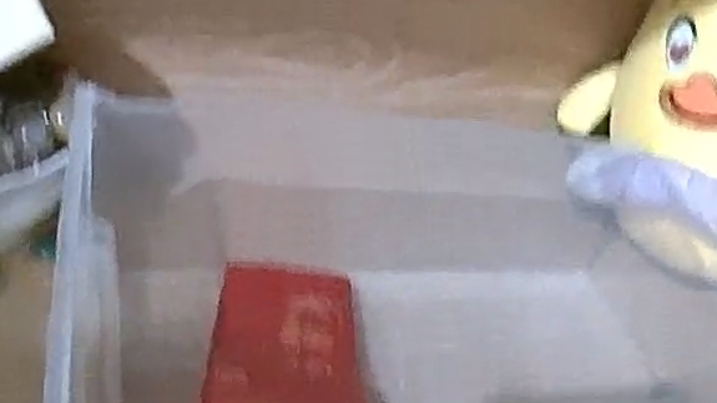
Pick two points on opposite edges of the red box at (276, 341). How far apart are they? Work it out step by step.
Real size ≈ 5.6 cm
Endpoints: (211, 345), (357, 338)
Apparent size = sqrt((357 - 211)^2 + (345 - 338)^2) = 146 px
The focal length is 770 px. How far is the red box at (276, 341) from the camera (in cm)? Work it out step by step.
Depth = focal length * real size / apparent size = 770 * 5.6 / 146 = 29.5 cm
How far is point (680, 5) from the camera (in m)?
0.360
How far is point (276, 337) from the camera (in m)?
0.286
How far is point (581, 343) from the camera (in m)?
0.341
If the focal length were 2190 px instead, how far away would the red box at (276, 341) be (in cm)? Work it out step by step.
Depth = focal length * real size / apparent size = 2190 * 5.6 / 146 = 84.0 cm
